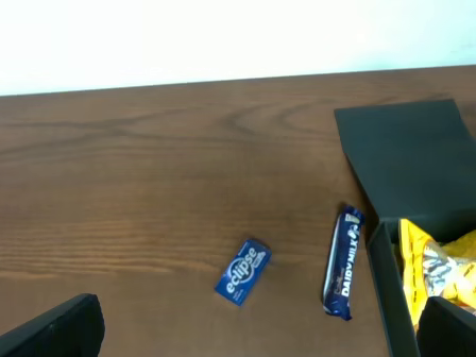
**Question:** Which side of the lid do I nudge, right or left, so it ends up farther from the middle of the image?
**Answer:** left

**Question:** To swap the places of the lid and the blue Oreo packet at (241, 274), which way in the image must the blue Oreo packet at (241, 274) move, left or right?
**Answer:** right

